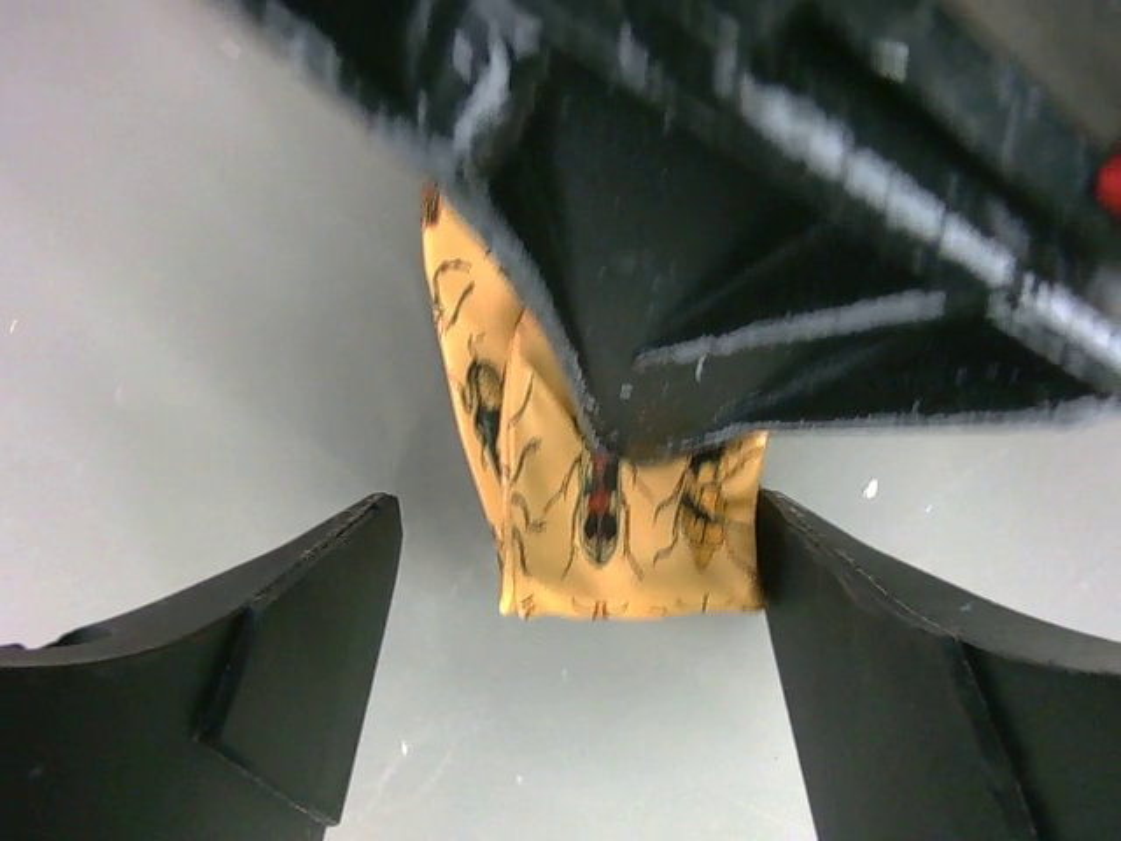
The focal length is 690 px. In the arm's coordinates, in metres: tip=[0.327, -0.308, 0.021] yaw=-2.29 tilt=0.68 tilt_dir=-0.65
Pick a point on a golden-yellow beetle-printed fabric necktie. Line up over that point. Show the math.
Golden-yellow beetle-printed fabric necktie: pixel (605, 535)
Spot straight below the gripper: (573, 509)
Gap right in the picture ≈ 0.007 m
Gap up in the picture ≈ 0.002 m
Picture right, in the arm's axes = (cos(yaw), sin(yaw)) = (cos(-2.29), sin(-2.29)) = (-0.659, -0.752)
Picture up, in the arm's axes = (-sin(yaw), cos(yaw)) = (0.752, -0.659)
Move = gap right * picture right + gap up * picture up = 0.007 * (-0.659, -0.752) + 0.002 * (0.752, -0.659) = (-0.003, -0.007) m
Goal = tip + move = (0.327, -0.308) + (-0.003, -0.007) = (0.324, -0.315) m
Length of the move = sqrt((-0.003)^2 + (-0.007)^2) = 0.008 m
Lined up to begin with (within 0.02 m)? 0.008 < 0.02, so yes
